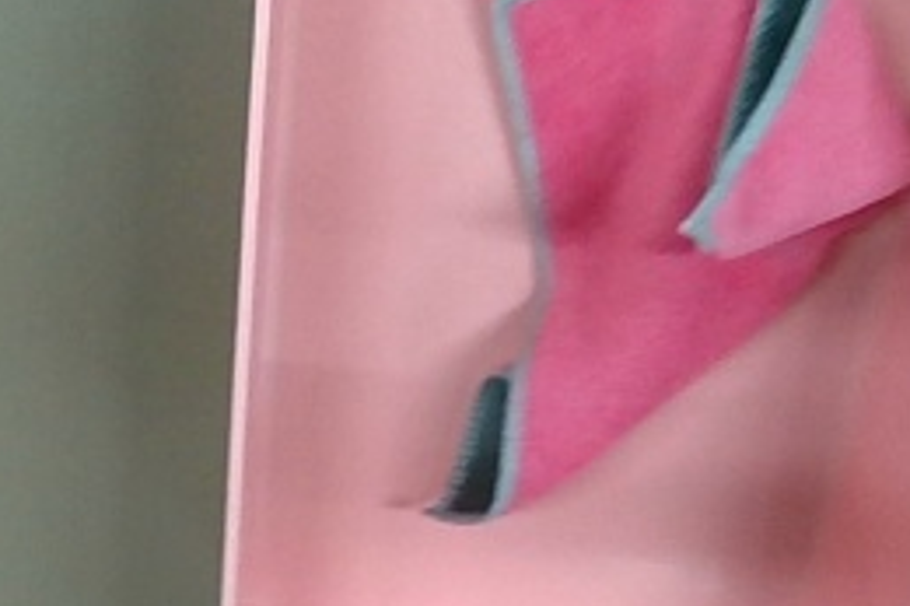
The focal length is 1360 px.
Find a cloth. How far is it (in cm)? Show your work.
Position in the image: (677, 232)
Edges: (497, 72), (724, 356)
Size in the image = sqrt((724 - 497)**2 + (356 - 72)**2) = 364 px
Physical size ~ 13.6 cm
Depth = focal length * physical size / size in the image = 1360 * 13.6 / 364 = 50.8 cm
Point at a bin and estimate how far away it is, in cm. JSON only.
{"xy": [253, 264], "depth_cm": 39.7}
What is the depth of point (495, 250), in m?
0.496
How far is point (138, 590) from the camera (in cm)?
54.5
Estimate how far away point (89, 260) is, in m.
0.500
